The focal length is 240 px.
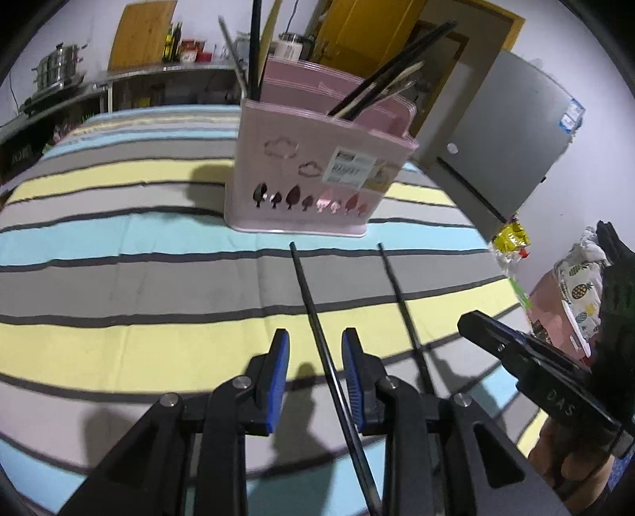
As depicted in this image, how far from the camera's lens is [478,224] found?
3.231 feet

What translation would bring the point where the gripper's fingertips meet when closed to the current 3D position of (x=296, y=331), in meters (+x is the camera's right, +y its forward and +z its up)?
(-0.012, 0.032, -0.005)

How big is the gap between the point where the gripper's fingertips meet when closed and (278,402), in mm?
54

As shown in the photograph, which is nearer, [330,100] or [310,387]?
[310,387]

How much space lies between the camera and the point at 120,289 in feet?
0.436

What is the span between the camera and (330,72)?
18.2 cm

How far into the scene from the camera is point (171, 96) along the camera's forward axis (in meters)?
0.933

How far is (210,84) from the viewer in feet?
3.516

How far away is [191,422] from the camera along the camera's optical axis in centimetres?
6.0

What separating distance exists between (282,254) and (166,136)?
0.856 feet

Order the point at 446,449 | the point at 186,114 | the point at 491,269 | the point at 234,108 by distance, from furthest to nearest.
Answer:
the point at 234,108
the point at 186,114
the point at 491,269
the point at 446,449

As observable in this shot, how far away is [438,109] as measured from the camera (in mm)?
2156

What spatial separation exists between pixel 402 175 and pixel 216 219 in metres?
0.335

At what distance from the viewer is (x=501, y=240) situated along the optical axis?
1.058 meters

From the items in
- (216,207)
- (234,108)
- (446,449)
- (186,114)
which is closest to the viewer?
(446,449)

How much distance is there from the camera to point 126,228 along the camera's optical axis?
0.160 meters

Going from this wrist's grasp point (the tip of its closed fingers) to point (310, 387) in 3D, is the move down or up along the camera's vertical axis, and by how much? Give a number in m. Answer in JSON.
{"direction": "down", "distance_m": 0.038}

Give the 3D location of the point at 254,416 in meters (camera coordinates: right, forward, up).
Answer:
(-0.019, 0.067, -0.046)

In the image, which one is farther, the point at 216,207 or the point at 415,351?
the point at 216,207

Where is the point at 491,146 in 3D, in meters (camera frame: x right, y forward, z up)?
(0.812, 0.789, 0.578)

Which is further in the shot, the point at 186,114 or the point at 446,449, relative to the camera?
the point at 186,114

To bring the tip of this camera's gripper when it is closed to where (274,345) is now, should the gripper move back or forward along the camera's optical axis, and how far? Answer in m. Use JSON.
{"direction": "back", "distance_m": 0.026}

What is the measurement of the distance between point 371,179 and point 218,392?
19.1cm

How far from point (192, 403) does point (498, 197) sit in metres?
1.264

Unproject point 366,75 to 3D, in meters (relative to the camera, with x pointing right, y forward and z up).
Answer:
(0.395, 1.369, 1.489)

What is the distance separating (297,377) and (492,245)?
1.401 meters

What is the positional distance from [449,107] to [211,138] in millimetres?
3013
